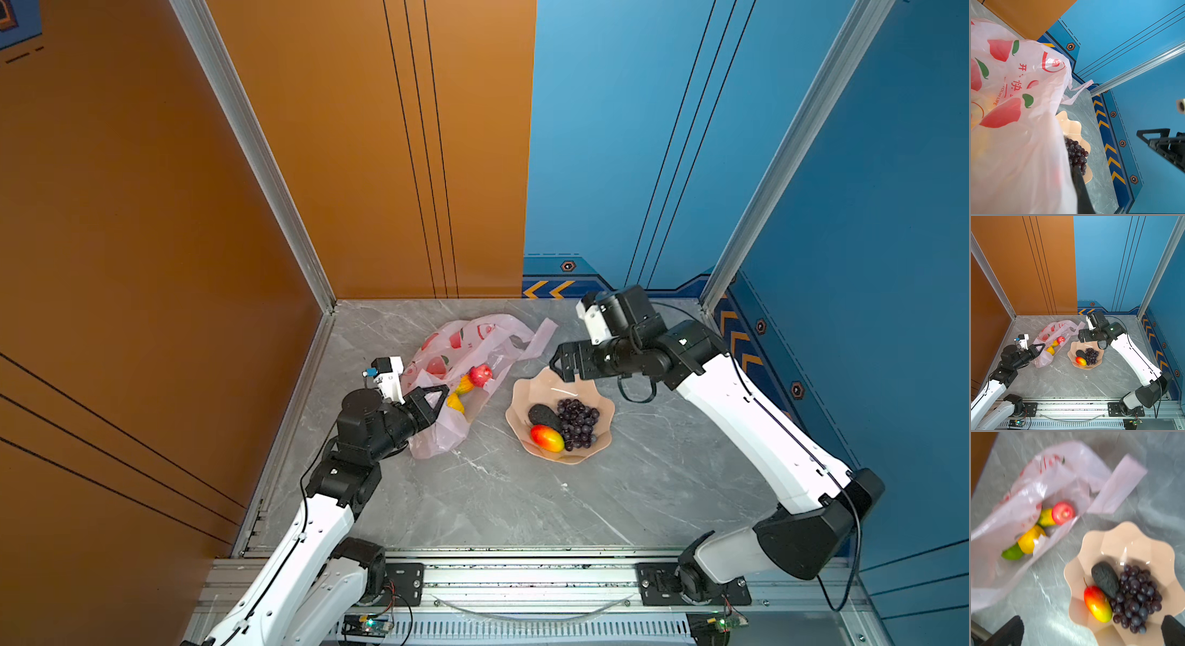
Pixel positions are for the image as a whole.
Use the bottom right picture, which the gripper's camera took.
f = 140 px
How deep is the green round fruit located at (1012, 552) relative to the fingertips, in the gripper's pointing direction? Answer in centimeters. 27.3 cm.
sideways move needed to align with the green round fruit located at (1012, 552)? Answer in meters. Left by 0.224 m.
